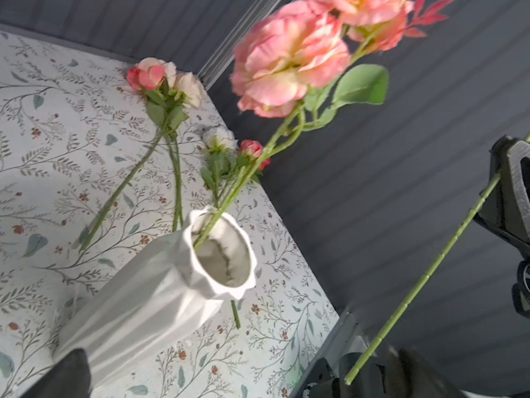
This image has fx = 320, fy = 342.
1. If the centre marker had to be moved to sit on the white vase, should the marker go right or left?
left
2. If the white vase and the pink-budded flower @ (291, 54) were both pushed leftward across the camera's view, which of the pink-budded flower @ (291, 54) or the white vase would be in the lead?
the white vase
